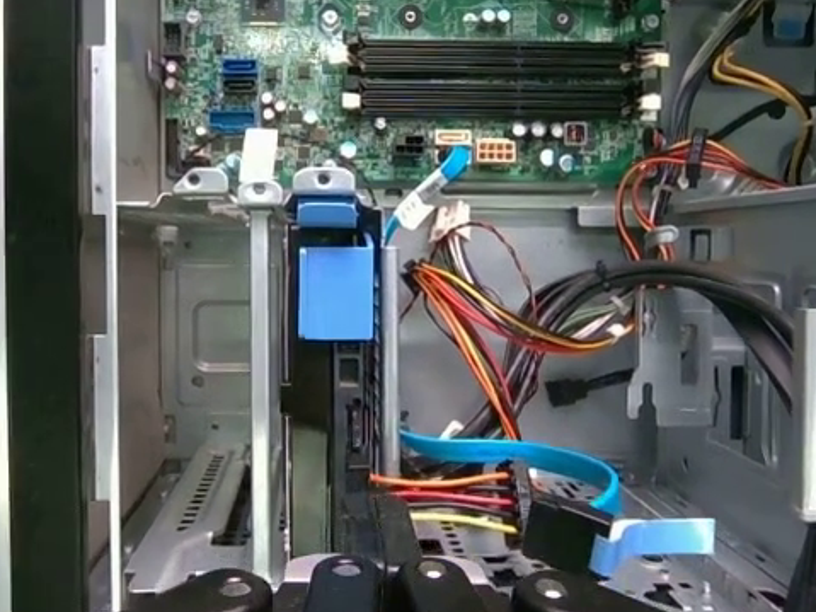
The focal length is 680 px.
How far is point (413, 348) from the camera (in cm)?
34.3
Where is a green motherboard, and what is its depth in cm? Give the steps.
Pixel: (353, 0)
Endpoints: (166, 16), (661, 16)
Size in pixels = 661 - 166 = 495 px
True size: about 24.1 cm
Distance = focal length * true size / size in pixels = 680 * 24.1 / 495 = 33.1 cm
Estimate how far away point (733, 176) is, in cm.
28.7
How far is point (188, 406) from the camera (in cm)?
34.1
